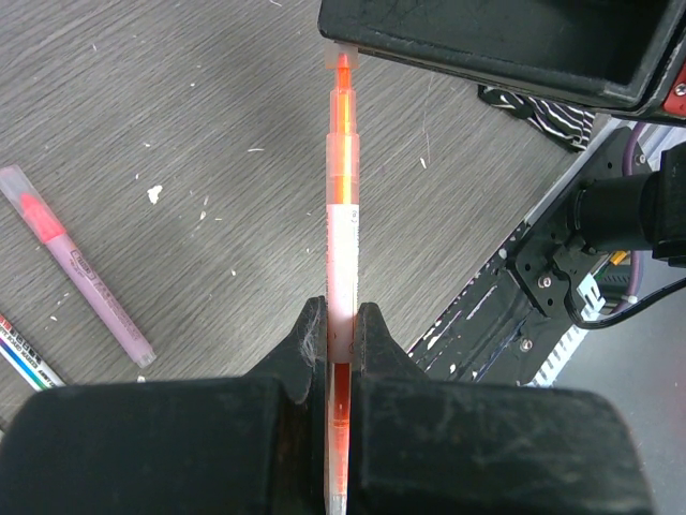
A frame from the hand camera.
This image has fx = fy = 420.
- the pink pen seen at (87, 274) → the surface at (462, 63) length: 20.3 centimetres.
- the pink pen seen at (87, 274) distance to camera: 21.3 centimetres.
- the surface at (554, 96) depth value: 10.2 centimetres.
